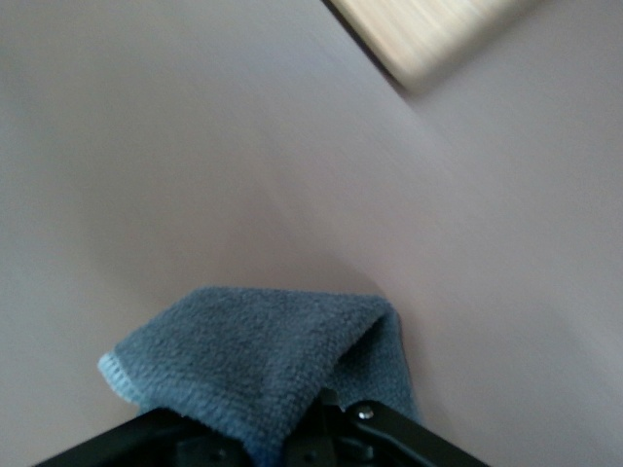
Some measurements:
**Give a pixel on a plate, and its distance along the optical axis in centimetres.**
The camera can't see the plate from here.

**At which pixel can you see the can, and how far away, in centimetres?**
I don't see any can in this image.

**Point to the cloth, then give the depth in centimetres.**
261,355, 11 centimeters

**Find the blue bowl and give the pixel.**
The camera can't see the blue bowl from here.

